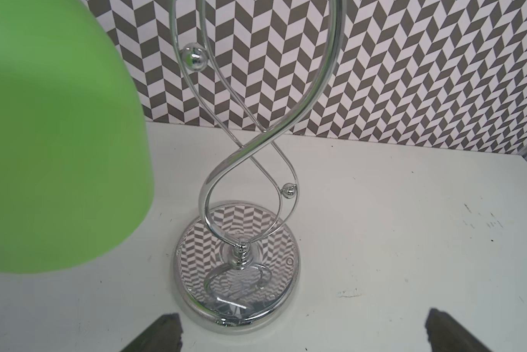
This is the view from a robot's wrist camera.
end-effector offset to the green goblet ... 7.6 cm to the left, 7.0 cm up, 1.1 cm forward
